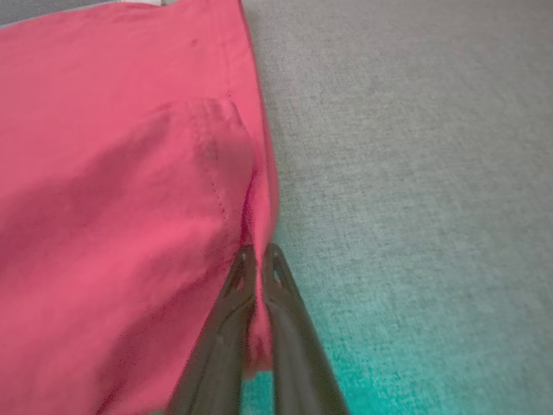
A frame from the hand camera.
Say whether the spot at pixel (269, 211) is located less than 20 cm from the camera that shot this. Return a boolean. True
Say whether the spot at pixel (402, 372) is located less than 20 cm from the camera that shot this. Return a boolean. True
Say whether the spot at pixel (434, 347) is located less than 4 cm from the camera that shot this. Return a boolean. False
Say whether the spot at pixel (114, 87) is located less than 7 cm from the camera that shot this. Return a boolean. False
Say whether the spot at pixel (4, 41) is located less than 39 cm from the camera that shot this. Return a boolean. True
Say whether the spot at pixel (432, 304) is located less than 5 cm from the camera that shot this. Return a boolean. False
